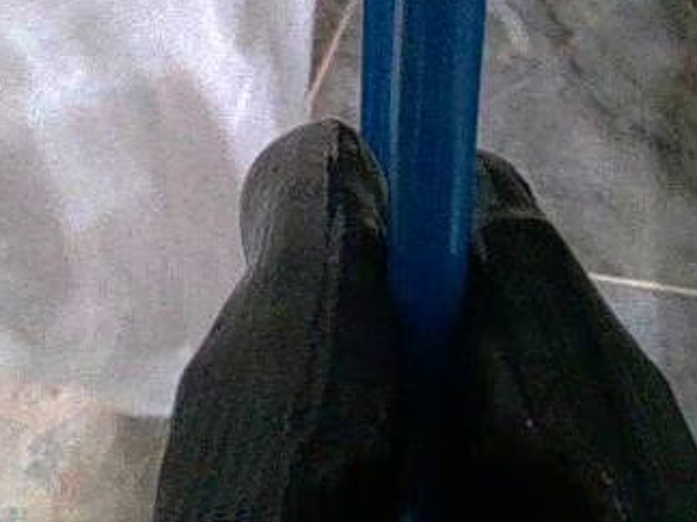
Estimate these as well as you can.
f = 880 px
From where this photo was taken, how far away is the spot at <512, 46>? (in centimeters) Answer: 76.9 centimeters from the camera.
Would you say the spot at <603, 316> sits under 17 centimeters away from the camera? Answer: Yes
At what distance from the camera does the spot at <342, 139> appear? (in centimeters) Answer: Looks like 8.4 centimeters.
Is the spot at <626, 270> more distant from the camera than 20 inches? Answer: Yes
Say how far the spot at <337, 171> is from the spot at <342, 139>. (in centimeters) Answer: approx 0.7 centimeters
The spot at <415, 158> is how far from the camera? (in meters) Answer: I'd say 0.064 meters.
